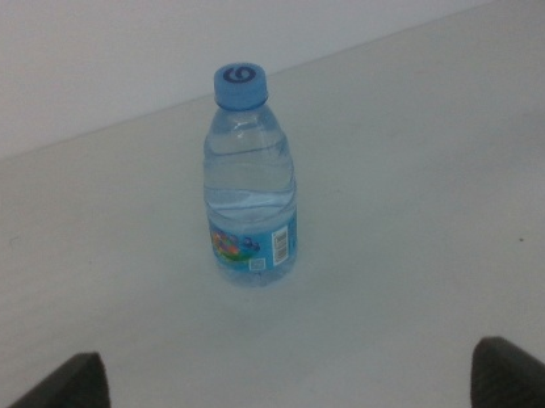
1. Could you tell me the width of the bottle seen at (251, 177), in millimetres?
61 mm
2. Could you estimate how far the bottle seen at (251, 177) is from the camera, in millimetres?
386 mm
